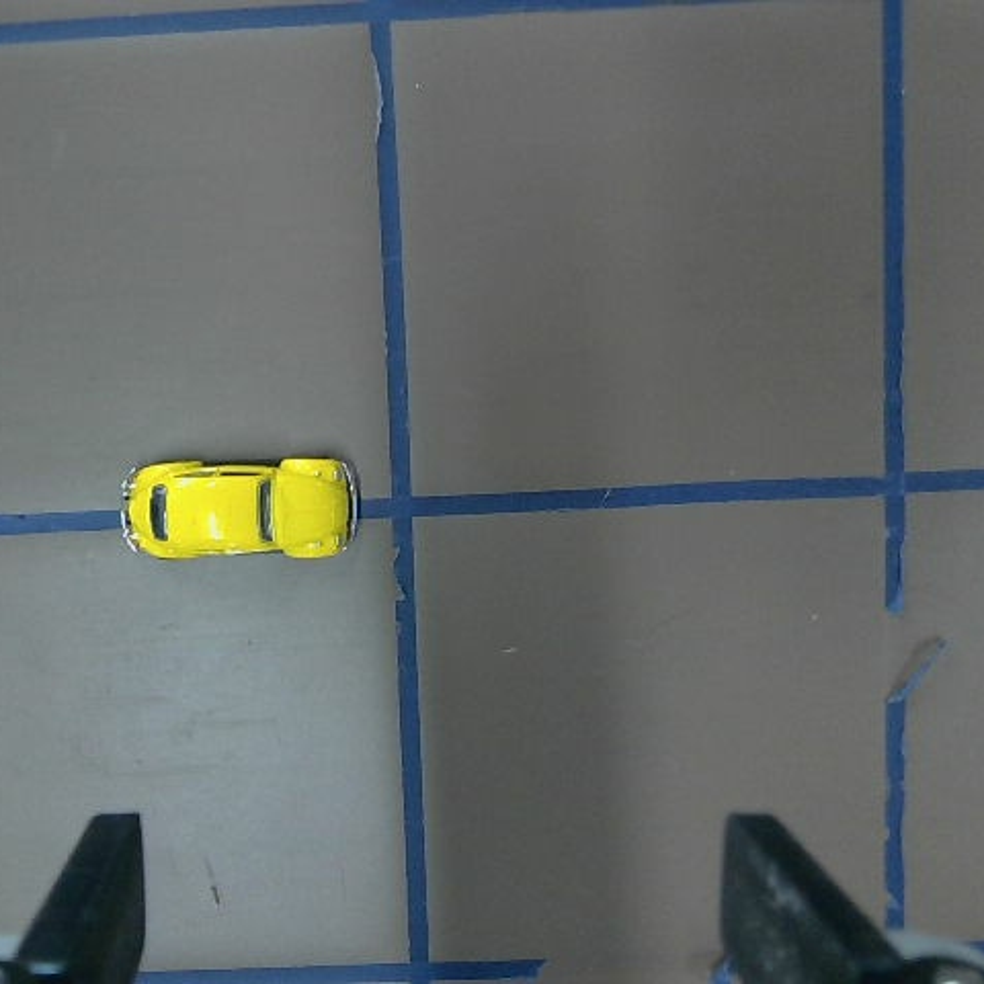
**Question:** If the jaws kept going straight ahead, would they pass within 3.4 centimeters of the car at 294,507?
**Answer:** no

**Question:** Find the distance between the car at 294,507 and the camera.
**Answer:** 44.1 centimeters

